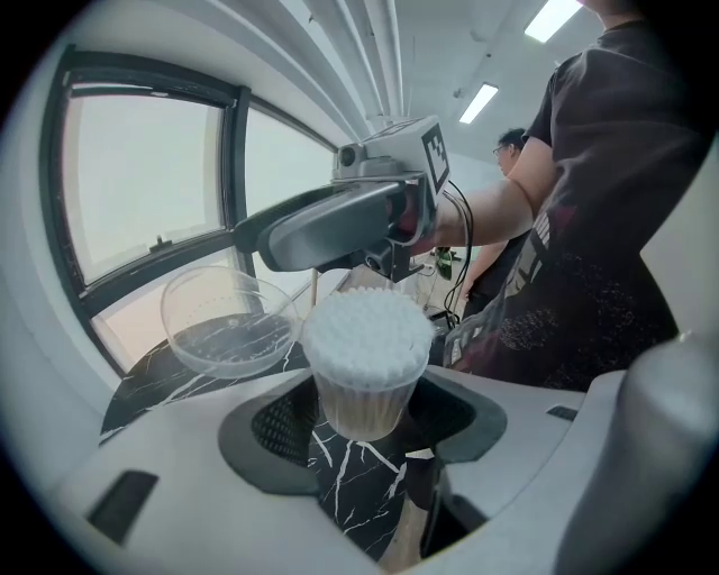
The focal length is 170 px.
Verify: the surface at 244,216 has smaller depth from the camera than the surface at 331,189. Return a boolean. false
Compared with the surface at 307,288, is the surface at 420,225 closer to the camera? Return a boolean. true
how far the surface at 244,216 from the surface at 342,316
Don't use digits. one hundred fourteen centimetres
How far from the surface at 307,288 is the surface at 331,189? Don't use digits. one hundred eighty-nine centimetres
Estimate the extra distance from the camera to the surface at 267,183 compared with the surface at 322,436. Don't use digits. seventy-seven centimetres
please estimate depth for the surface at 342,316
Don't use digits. six centimetres
